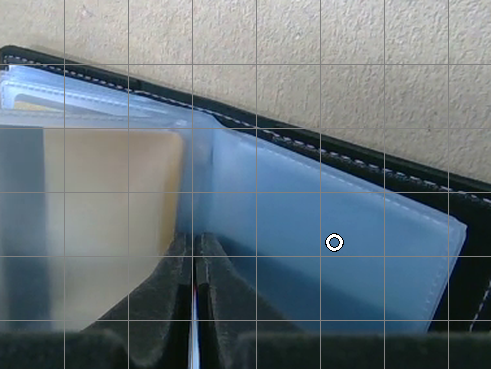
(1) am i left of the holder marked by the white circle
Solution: yes
